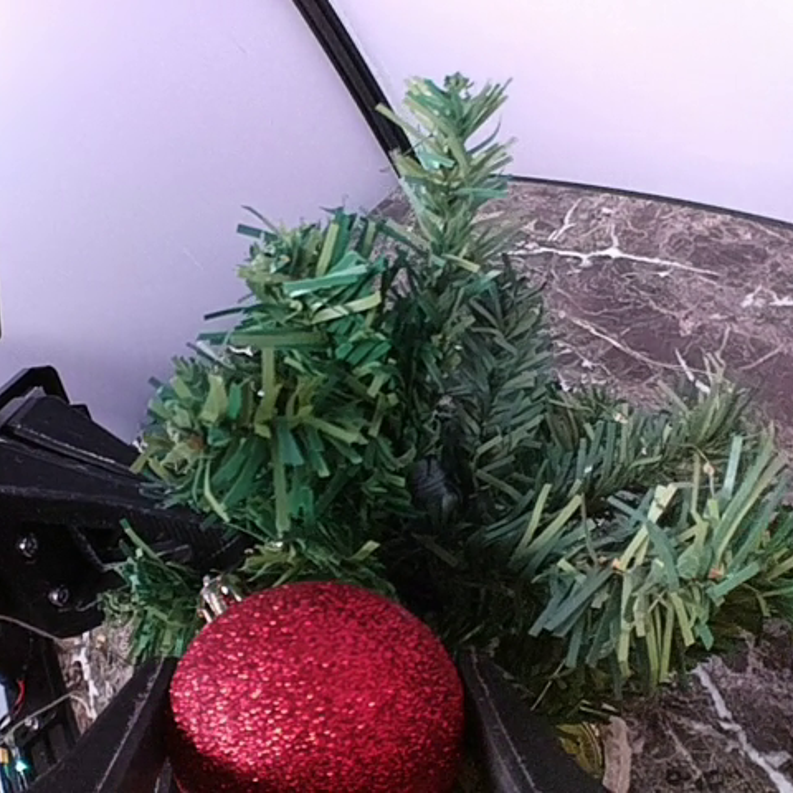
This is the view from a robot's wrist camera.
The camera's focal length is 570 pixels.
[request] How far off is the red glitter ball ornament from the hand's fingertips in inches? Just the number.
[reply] 1.0
